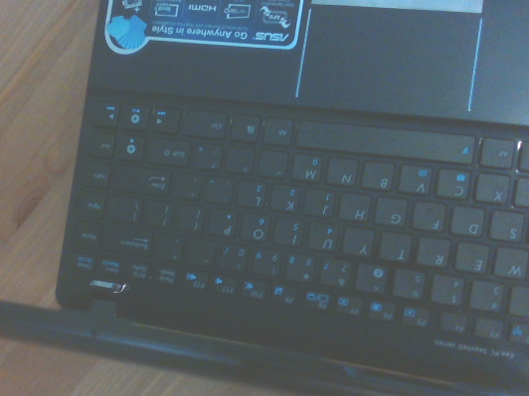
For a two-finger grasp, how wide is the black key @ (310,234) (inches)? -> 0.6 inches
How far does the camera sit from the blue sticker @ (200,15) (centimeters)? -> 34.4 centimeters
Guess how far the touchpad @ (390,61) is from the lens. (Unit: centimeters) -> 32.2 centimeters
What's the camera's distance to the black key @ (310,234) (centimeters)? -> 32.5 centimeters
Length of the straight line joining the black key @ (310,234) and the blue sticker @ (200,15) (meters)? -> 0.140 meters
